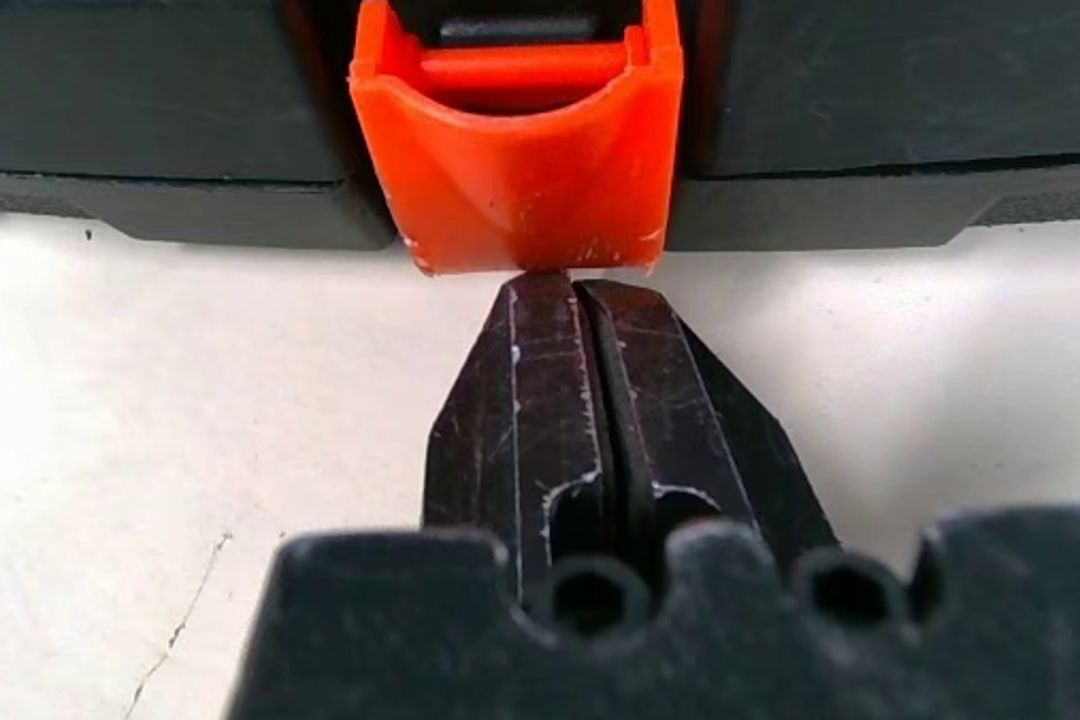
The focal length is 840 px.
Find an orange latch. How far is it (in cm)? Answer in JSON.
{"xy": [522, 156], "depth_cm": 7.1}
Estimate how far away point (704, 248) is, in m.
0.10
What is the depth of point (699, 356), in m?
0.08
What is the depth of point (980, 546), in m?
0.05
